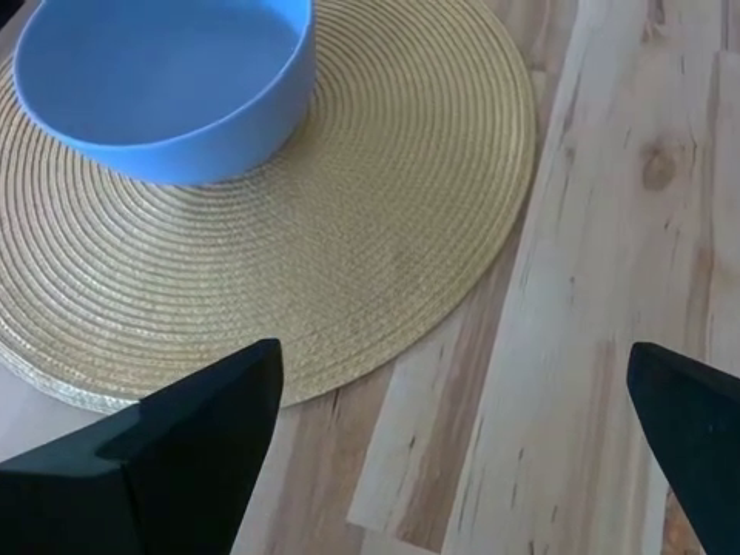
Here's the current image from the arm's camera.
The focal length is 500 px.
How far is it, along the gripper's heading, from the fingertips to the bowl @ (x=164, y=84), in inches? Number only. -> 9.1
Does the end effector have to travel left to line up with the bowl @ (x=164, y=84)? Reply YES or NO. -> YES
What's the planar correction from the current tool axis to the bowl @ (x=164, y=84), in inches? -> 6.6 left, 2.6 up
